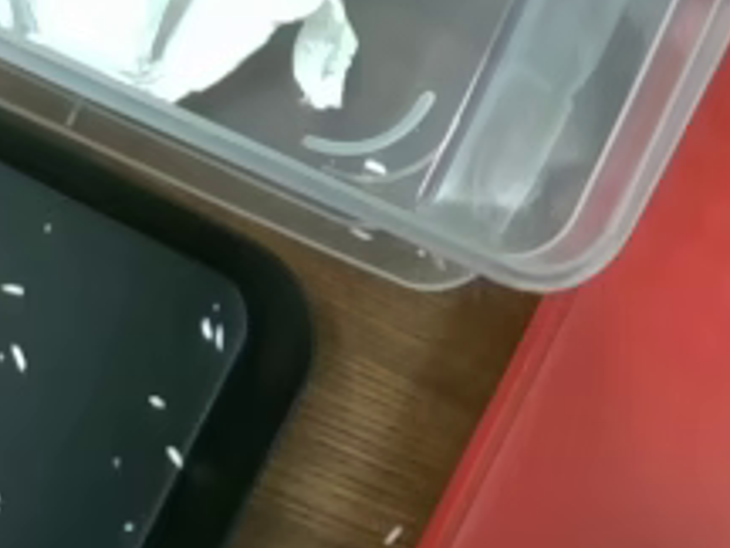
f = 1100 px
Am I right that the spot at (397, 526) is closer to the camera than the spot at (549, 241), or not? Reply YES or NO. NO
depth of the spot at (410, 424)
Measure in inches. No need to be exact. About 12 in
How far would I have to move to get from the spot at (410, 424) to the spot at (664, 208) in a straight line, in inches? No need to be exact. About 4 in
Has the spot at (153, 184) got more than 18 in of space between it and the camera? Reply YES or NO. NO
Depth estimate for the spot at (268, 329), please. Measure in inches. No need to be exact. About 12 in
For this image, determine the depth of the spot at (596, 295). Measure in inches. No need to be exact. About 13 in
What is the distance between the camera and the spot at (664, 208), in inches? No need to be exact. About 13 in
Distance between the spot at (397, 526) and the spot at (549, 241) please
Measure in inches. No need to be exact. About 5 in
